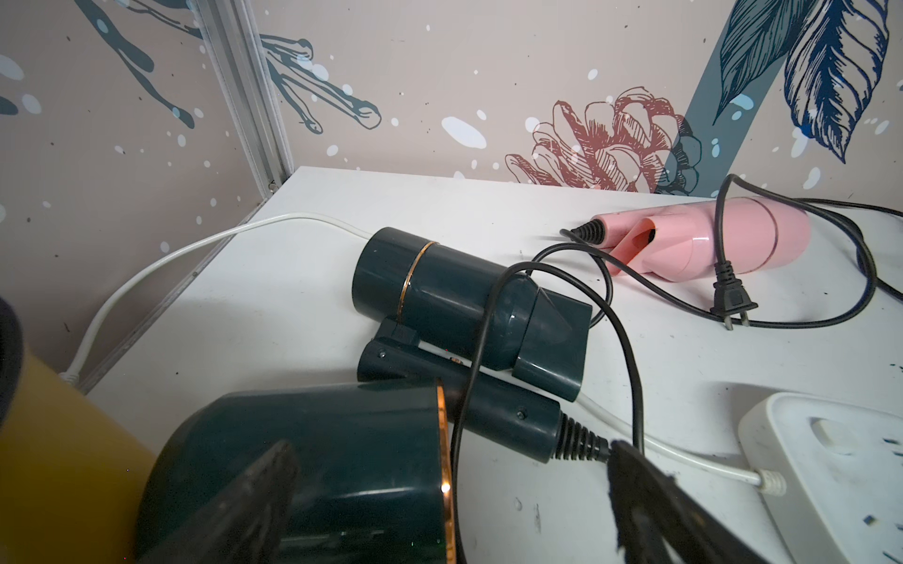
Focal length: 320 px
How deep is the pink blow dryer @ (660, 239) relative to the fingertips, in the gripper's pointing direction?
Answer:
183 millimeters
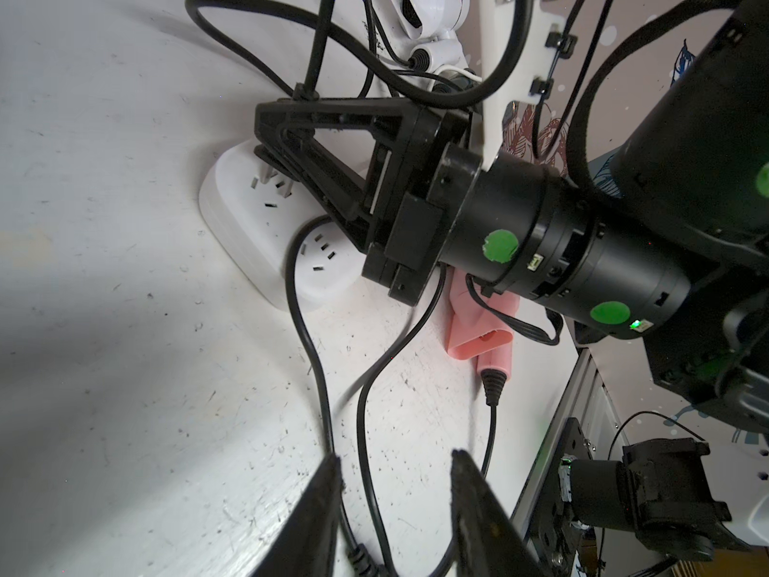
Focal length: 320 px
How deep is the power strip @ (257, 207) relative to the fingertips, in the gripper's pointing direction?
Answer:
109 millimeters
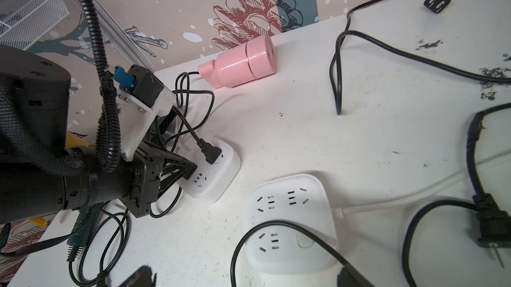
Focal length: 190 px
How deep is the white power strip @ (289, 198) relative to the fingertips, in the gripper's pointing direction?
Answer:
121 millimeters
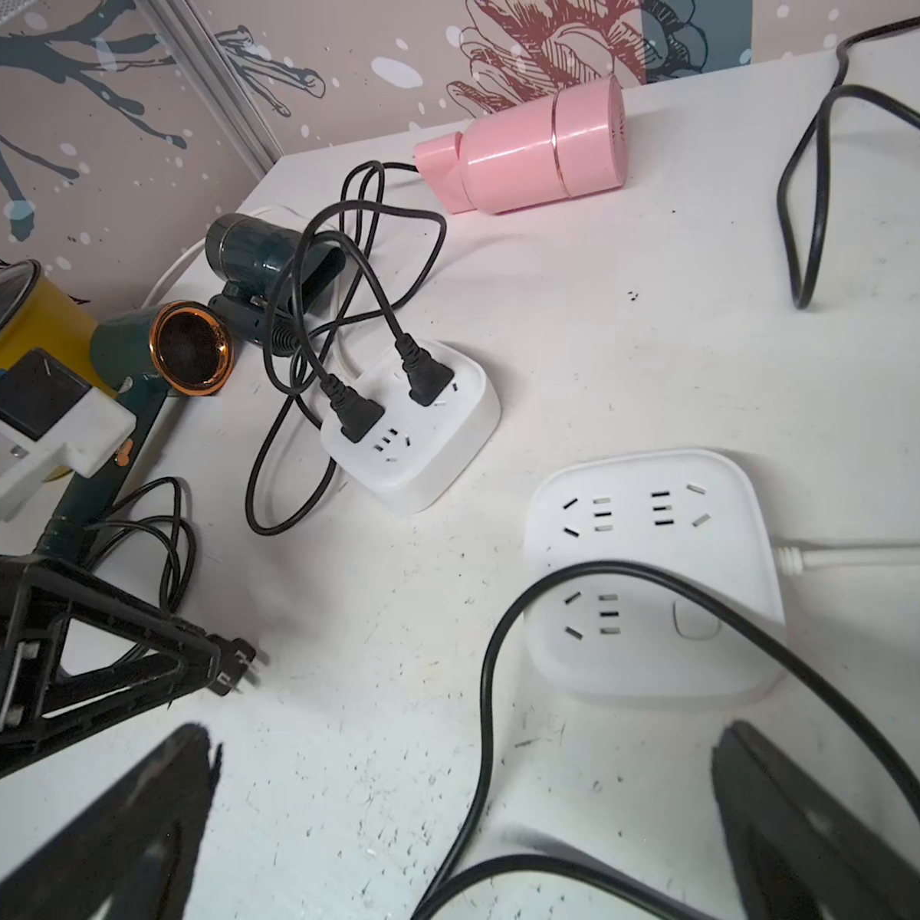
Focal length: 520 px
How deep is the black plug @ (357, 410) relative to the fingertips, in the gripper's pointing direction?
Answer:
227 millimeters
